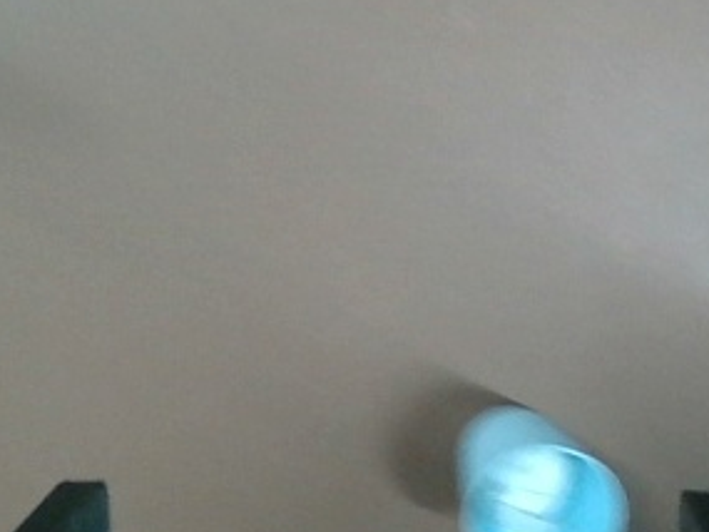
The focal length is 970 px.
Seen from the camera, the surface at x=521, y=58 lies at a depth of 515 mm.
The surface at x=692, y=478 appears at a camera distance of 574 mm.
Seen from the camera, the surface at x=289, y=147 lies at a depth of 521 mm.
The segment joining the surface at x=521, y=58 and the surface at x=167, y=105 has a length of 191 mm.
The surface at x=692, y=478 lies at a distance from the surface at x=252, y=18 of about 371 mm.
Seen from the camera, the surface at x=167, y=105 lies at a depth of 514 mm.
